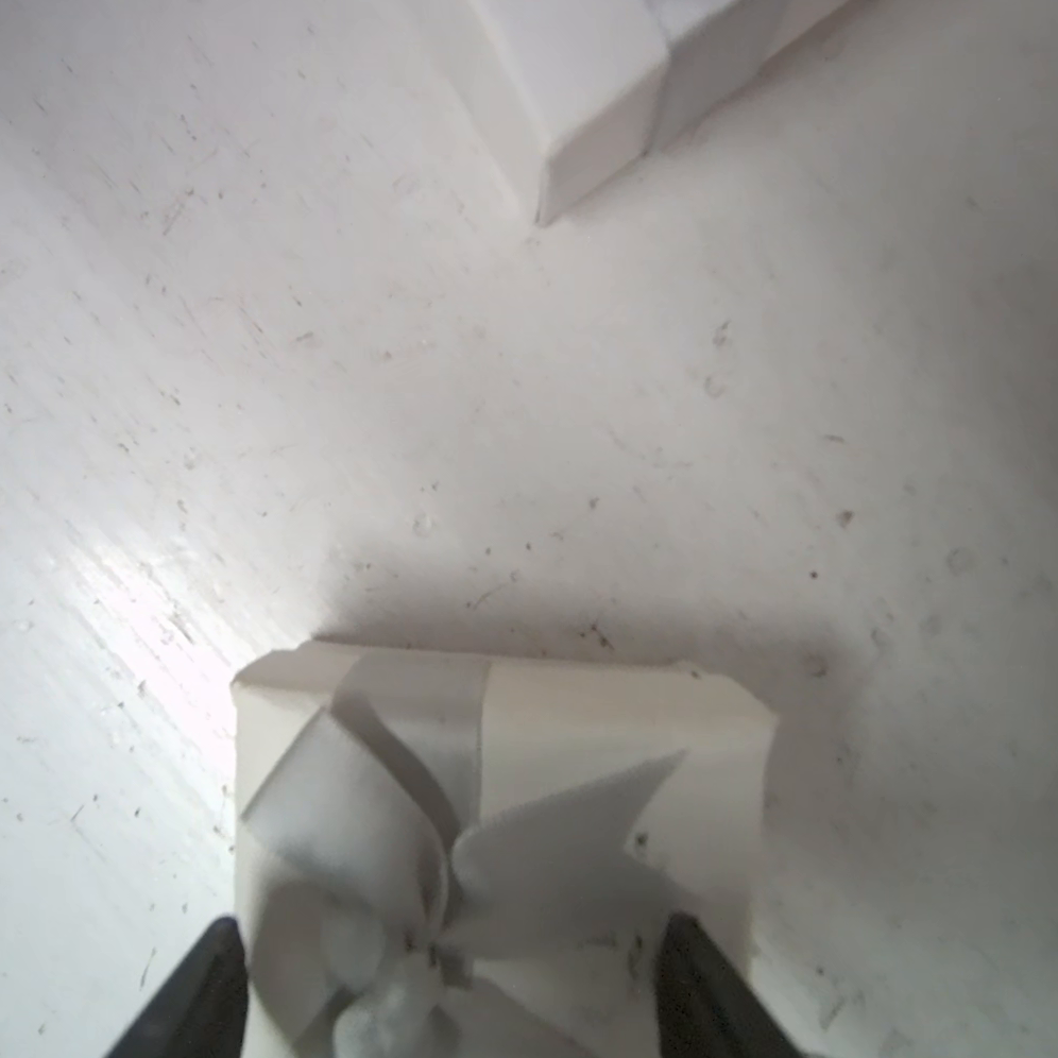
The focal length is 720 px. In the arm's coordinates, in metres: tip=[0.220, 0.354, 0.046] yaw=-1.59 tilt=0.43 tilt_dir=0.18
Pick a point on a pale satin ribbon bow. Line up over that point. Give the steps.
Pale satin ribbon bow: at (424, 1052)
Going straight down, the gripper lands at: (454, 955)
Error right in the image ≈ -0.003 m
Error up in the image ≈ -0.009 m
Image right, in the arm's axes = (cos(yaw), sin(yaw)) = (cos(-1.59), sin(-1.59)) = (-0.019, -1.000)
Image up, in the arm's axes = (-sin(yaw), cos(yaw)) = (1.000, -0.019)
Move = error right × image right + error up × image up = -0.003 × (-0.019, -1.000) + (-0.009) × (1.000, -0.019) = (-0.009, 0.003) m
Goal = tip + move = (0.220, 0.354) + (-0.009, 0.003) = (0.211, 0.357) m
Distance to move = √((-0.009)² + 0.003²) = 0.009 m
Lined up before the move (within 0.02 m)? 0.009 < 0.02, so yes
